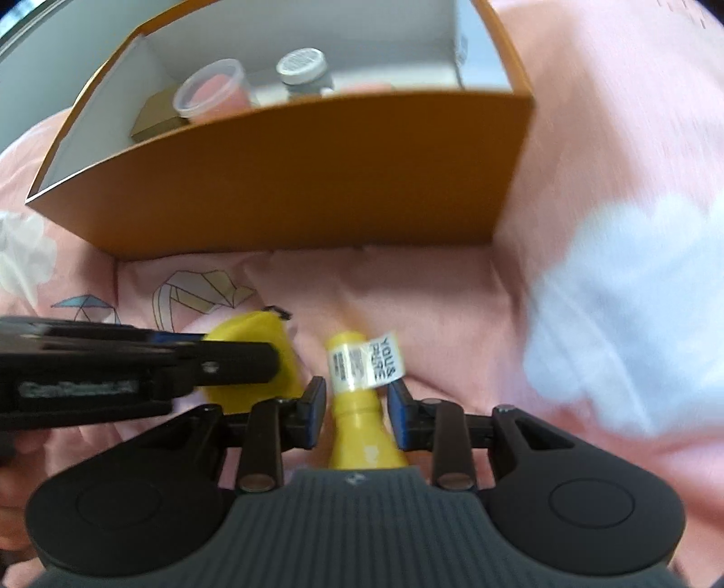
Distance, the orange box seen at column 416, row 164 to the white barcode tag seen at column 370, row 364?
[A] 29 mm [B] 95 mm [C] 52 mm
B
